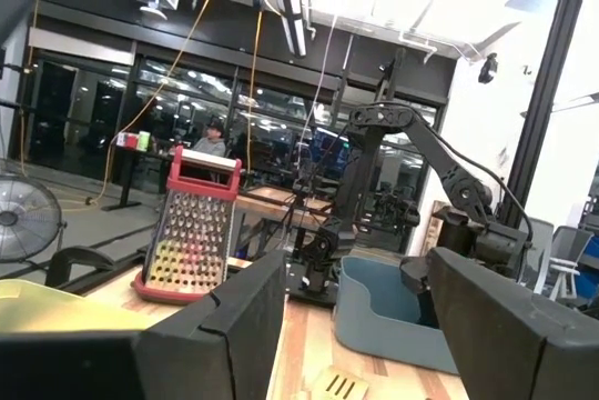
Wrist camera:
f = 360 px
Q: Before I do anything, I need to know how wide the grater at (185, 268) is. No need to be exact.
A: 5 inches
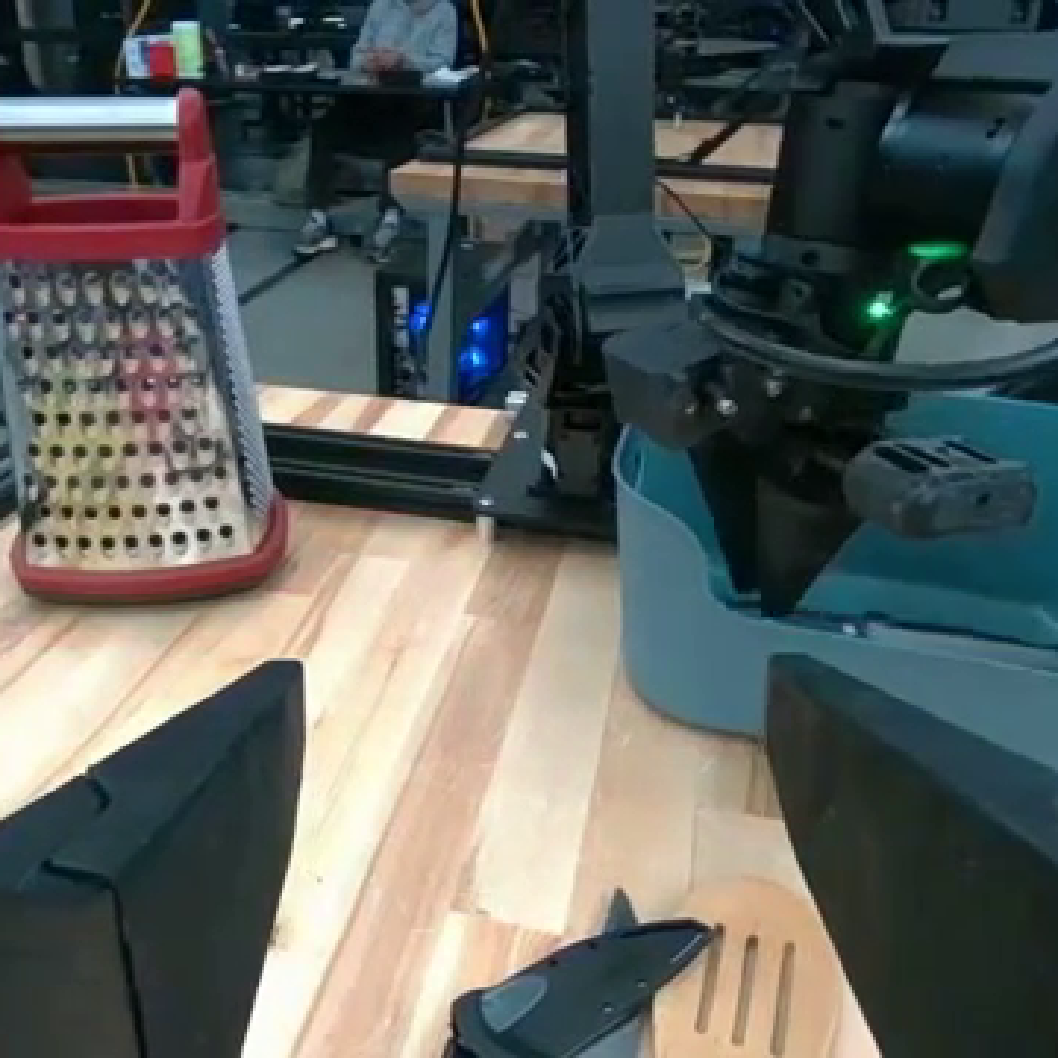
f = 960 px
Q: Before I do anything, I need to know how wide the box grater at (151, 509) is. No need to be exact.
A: 5 inches
